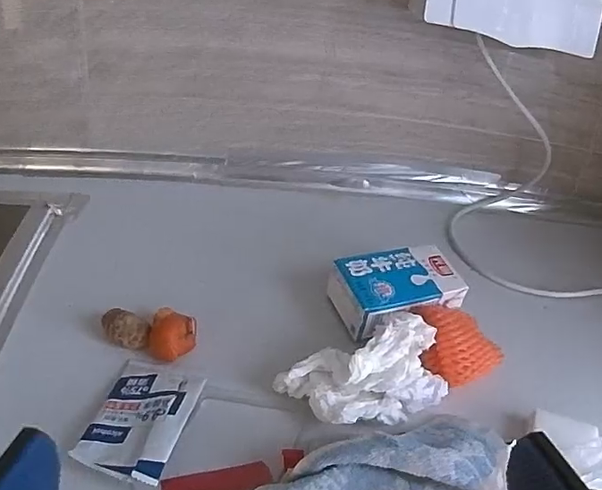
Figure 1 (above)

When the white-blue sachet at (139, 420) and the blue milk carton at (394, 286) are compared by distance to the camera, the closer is the white-blue sachet.
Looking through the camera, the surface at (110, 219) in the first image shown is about 55.6 centimeters away.
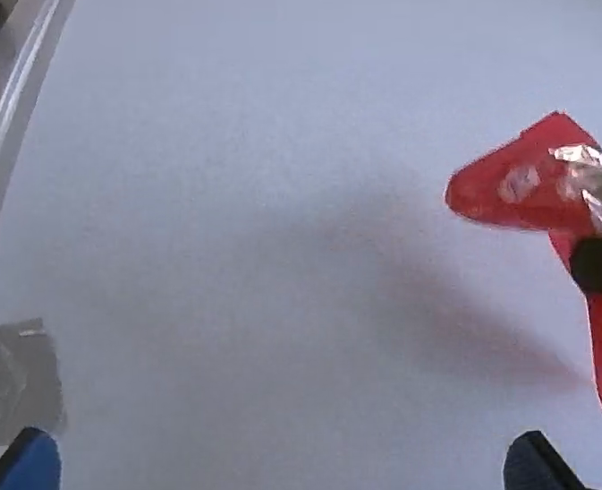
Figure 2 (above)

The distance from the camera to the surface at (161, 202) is 23.3 centimeters.
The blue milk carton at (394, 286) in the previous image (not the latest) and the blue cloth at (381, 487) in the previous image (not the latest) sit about 18.3 centimeters from each other.
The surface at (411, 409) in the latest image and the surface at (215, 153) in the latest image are 14.4 centimeters apart.
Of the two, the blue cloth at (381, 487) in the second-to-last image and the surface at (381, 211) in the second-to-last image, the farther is the surface at (381, 211) in the second-to-last image.
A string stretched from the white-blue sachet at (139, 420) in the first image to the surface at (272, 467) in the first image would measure 9.9 centimeters.
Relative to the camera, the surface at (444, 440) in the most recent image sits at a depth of 17.3 centimeters.
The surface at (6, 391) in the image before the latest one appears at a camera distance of 37.8 centimeters.
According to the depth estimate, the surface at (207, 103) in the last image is 27.4 centimeters from the camera.
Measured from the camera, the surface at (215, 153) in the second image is 25.2 centimeters away.
